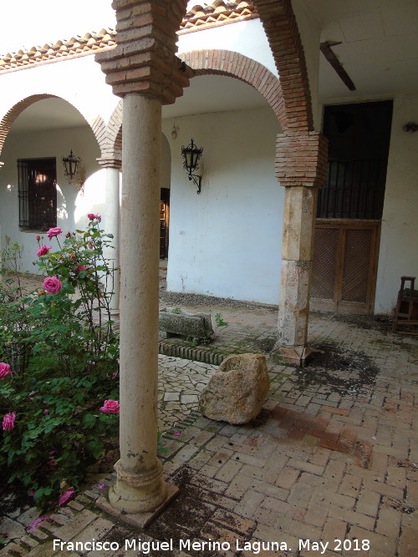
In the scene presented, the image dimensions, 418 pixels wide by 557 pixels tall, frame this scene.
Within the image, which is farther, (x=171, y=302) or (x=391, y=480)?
(x=171, y=302)

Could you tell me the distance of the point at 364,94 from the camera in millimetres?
7500

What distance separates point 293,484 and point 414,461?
3.54ft

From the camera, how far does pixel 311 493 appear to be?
8.77 ft

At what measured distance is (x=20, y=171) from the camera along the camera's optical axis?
41.5 feet

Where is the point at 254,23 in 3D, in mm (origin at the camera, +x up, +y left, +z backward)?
(3411, -610, -5219)

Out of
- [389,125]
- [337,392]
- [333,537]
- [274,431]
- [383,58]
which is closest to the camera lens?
[333,537]

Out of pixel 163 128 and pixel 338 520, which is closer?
pixel 338 520

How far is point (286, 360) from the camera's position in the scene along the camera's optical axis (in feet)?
17.0

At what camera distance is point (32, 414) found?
2.88 meters

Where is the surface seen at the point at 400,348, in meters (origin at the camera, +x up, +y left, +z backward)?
(-1.06, -2.90, -5.91)

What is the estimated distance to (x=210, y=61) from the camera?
5.51 meters

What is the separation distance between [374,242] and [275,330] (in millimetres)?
2881

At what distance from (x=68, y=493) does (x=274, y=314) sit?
5832 millimetres

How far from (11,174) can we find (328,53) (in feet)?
35.6

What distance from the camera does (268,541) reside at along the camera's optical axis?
7.43 ft

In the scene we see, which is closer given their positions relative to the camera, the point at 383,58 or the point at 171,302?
the point at 383,58

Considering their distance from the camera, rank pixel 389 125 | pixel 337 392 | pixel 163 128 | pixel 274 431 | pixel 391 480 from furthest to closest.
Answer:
pixel 163 128 → pixel 389 125 → pixel 337 392 → pixel 274 431 → pixel 391 480

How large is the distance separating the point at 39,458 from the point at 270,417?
2.04m

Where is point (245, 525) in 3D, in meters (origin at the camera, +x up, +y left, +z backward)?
(-1.51, -0.22, -2.38)

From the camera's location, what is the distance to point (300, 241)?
504cm

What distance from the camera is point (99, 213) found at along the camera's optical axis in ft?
35.5

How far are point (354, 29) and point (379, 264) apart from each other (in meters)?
4.24
